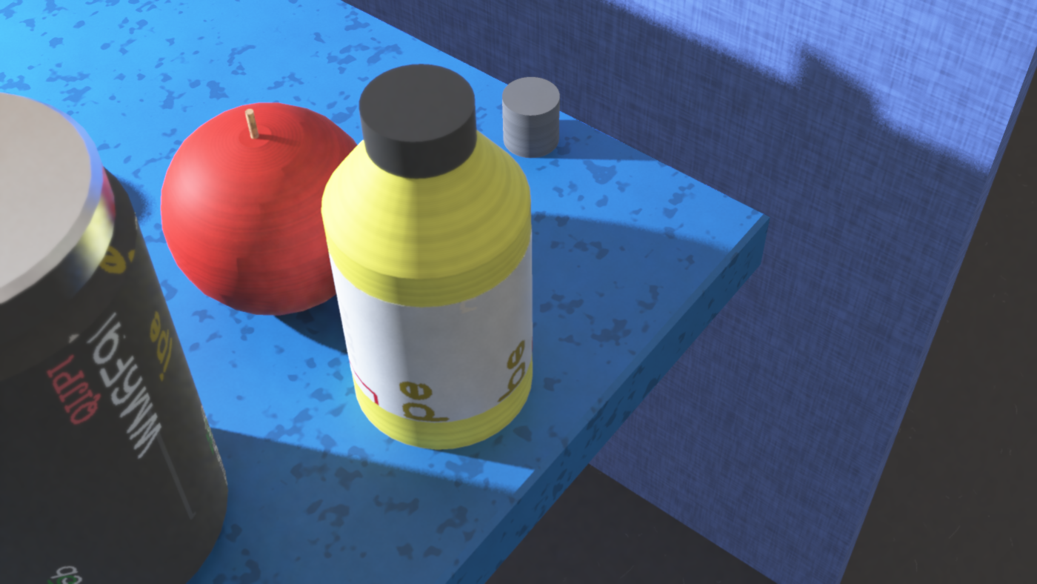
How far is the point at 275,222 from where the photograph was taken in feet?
1.281

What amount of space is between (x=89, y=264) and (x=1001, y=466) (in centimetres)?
119.1

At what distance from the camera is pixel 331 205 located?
13.80 inches

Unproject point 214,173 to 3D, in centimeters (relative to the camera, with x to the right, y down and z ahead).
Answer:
(-9.3, -3.6, 39.3)

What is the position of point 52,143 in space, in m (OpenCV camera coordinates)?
(-0.106, -0.034, 0.290)

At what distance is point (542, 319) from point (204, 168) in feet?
0.400

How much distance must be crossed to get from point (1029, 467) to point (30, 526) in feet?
3.879

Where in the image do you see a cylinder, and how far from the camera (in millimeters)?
(530, 117), 469 millimeters

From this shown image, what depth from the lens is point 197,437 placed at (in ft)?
1.146

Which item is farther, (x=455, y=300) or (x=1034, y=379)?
(x=1034, y=379)

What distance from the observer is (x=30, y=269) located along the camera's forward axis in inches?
10.45

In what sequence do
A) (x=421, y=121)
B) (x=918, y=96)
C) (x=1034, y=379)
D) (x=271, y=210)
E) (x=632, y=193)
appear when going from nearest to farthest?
(x=421, y=121) < (x=271, y=210) < (x=632, y=193) < (x=918, y=96) < (x=1034, y=379)

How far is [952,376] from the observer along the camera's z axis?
137.5 centimetres

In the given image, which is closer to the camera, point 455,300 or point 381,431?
point 455,300

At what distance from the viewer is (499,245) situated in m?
0.344

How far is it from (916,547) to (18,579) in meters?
1.063

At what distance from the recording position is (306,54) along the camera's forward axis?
52.6 cm

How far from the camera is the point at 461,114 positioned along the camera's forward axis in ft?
1.071
